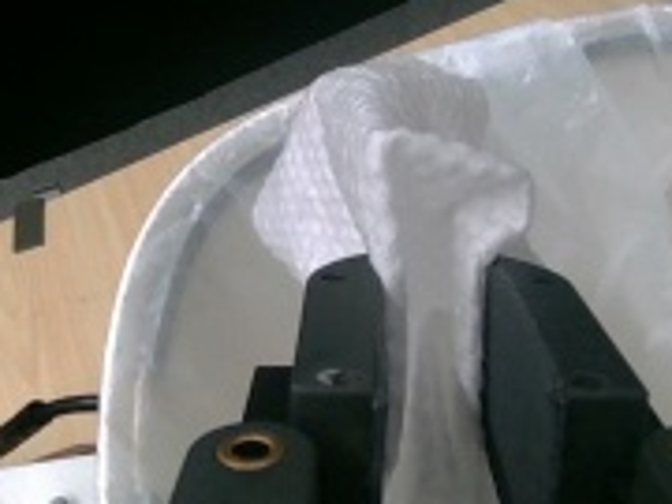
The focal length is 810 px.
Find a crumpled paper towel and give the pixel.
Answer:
(408, 214)

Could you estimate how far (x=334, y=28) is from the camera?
54.04 inches

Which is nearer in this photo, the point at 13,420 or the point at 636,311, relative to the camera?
the point at 636,311

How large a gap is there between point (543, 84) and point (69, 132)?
121.8 centimetres

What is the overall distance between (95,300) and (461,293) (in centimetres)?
43.8

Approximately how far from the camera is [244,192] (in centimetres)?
22.2

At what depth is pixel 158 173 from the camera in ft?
1.876

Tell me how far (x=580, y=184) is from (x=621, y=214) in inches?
0.61

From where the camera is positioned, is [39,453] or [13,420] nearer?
[13,420]

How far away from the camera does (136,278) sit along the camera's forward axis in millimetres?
197

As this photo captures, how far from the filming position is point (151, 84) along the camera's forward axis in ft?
4.310

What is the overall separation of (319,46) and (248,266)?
1289 mm

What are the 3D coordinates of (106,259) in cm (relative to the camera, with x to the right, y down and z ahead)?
(-14.9, 0.5, 53.2)

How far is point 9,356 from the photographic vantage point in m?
0.500

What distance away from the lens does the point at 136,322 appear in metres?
0.192

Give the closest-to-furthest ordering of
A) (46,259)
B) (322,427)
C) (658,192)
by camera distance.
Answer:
(322,427), (658,192), (46,259)

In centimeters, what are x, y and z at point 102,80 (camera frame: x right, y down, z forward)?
(-36.3, -26.8, 127.6)

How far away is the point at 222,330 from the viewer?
0.225 m
